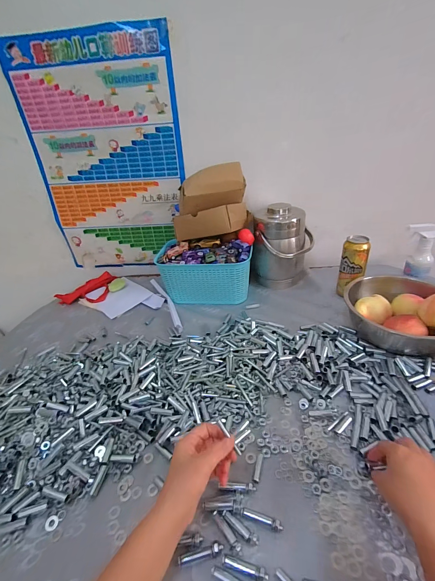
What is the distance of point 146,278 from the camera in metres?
0.950

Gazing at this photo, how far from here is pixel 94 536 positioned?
36.2 centimetres

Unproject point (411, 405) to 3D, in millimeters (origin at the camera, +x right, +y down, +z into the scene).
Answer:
(339, 200, 471)

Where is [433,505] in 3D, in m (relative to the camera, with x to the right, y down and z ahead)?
(0.229, 0.227, 0.286)

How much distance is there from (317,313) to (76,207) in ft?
2.760

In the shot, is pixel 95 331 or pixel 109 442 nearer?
pixel 109 442

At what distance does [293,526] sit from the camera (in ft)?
1.148

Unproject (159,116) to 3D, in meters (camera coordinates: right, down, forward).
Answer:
(-0.162, -0.488, 0.757)

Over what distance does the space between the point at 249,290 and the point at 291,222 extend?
23.6 cm

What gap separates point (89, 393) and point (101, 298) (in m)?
0.419

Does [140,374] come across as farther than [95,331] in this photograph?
No

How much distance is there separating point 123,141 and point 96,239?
346 mm

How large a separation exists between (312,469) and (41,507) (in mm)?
401

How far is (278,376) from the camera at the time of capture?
1.781 ft

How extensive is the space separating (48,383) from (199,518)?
39.1 cm

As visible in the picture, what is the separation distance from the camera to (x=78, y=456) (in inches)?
17.18

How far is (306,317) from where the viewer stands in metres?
0.698

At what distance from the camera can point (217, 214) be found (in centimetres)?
72.4

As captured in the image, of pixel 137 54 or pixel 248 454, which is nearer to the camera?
pixel 248 454

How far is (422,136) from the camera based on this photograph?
3.376 feet

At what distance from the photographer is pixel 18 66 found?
2.386ft

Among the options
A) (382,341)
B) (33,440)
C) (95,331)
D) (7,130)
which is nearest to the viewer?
(33,440)

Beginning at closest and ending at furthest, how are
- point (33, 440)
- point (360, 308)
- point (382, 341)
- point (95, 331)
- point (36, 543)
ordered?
point (36, 543) < point (33, 440) < point (382, 341) < point (360, 308) < point (95, 331)
